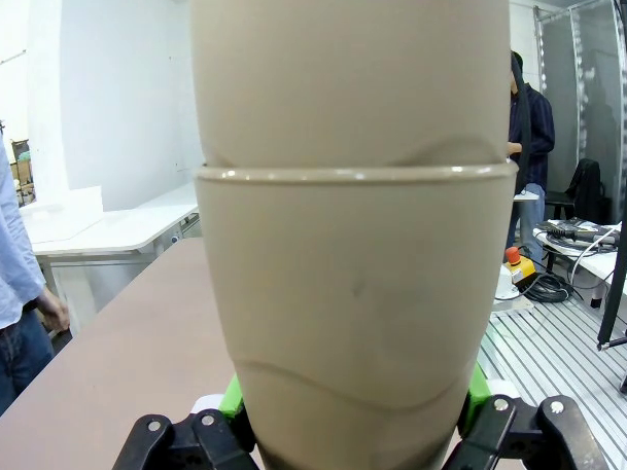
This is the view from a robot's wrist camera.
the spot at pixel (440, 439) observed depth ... 8.7 cm
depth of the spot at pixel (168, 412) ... 36.7 cm
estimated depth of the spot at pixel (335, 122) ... 5.7 cm
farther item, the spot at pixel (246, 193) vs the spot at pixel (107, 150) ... the spot at pixel (107, 150)
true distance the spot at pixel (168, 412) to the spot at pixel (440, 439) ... 37.3 cm
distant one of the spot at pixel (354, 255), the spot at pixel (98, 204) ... the spot at pixel (98, 204)
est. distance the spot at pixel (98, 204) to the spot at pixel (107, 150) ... 81.5 cm
